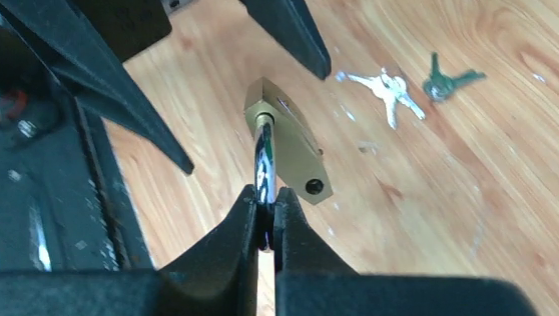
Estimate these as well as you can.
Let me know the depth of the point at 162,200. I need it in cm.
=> 39.4 centimetres.
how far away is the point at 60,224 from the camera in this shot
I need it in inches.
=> 16.4 inches.
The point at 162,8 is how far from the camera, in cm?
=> 19.4 centimetres.
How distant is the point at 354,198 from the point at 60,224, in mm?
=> 280 millimetres.
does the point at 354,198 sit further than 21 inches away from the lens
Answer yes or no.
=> No.
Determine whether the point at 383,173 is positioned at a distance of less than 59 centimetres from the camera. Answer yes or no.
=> Yes.
